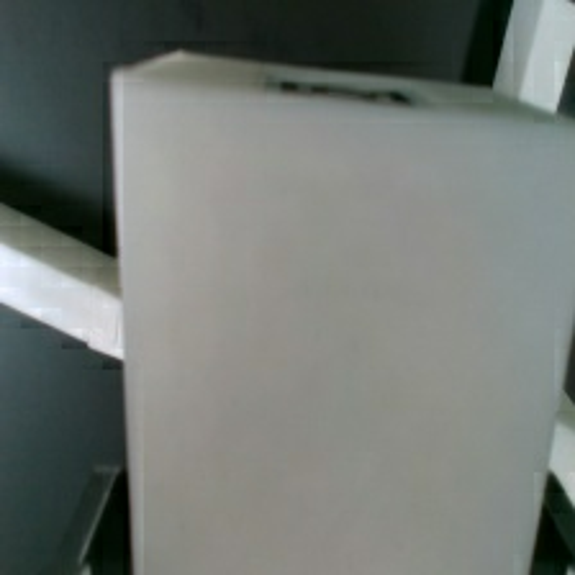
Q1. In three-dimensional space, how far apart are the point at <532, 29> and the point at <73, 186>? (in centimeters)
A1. 25.7

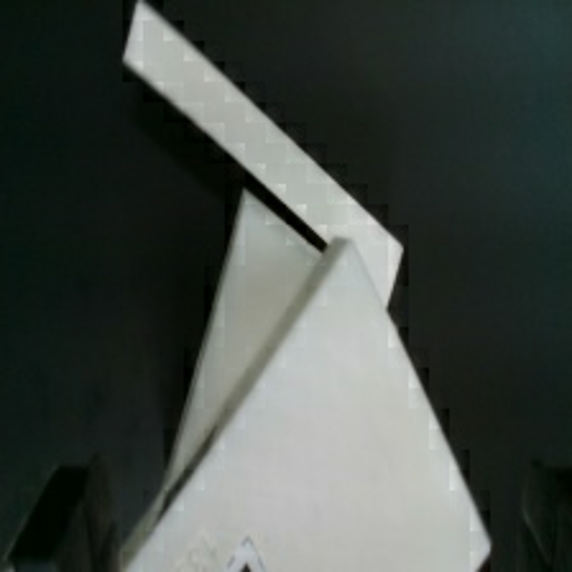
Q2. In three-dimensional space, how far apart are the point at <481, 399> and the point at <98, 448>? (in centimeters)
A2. 26.3

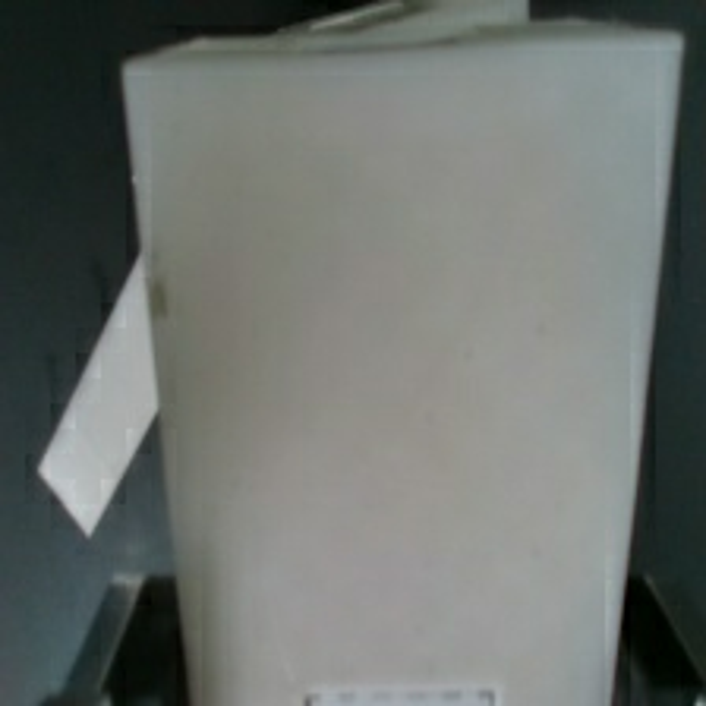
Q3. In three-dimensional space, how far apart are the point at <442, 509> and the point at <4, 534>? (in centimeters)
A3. 25.1

